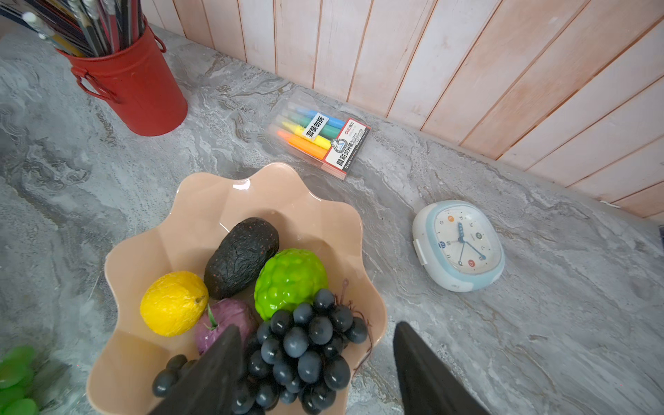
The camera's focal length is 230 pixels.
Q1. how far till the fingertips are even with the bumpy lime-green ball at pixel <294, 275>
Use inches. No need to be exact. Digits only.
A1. 4

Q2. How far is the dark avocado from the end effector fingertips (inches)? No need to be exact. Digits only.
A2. 6

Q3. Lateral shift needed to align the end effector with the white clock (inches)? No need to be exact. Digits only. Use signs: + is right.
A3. 7

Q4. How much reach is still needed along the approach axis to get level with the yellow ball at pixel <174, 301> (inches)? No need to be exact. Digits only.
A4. 3

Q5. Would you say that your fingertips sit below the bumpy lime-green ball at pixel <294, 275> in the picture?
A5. yes

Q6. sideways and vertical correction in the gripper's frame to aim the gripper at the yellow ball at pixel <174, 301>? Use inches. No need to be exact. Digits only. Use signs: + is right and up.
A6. (-5, -3)

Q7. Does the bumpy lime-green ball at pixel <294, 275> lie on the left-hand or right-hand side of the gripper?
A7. left

